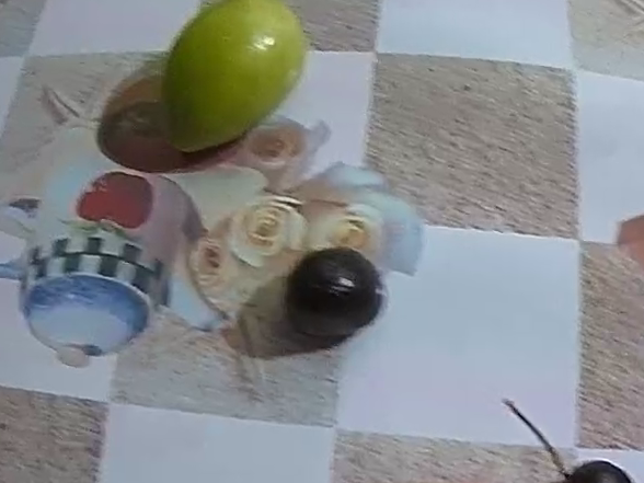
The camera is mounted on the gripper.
Operator: If this photo were mirrored left-to-right, would the dark plum then appear to the right of the green fruit at (237,71)?
Robot: No.
Operator: If someone looked at this image through the back of the sheet, on which side of the dark plum would they see the green fruit at (237,71), right or left?
Robot: Right.
Operator: A scanner reads this picture one horizontal line at a time, beginning with the bottom line. Which of the dark plum or the green fruit at (237,71) does it reach first?
Robot: The dark plum.
